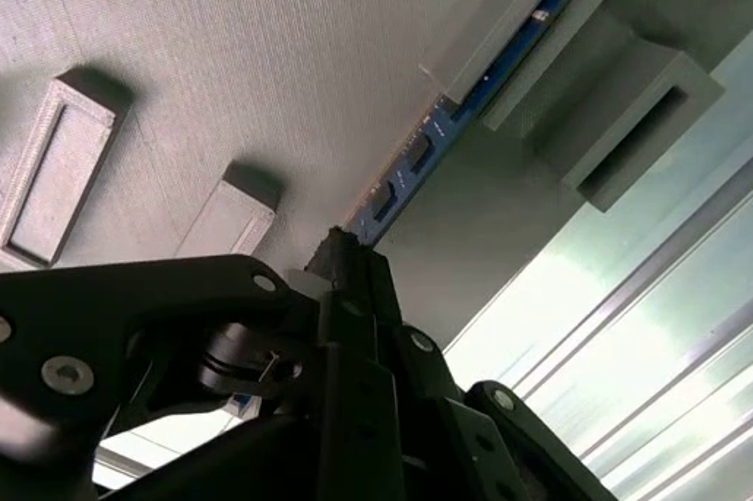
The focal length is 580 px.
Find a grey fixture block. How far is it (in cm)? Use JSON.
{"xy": [82, 113], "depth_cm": 14.5}
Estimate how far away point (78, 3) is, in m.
0.141
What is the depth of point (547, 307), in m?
0.189
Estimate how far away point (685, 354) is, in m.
0.197
